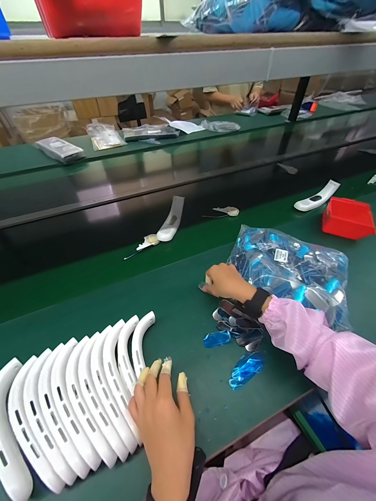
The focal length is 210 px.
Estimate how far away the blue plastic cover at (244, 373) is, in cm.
40.4
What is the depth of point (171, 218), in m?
0.670
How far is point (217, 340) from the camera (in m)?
0.434
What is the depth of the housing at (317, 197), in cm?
76.3
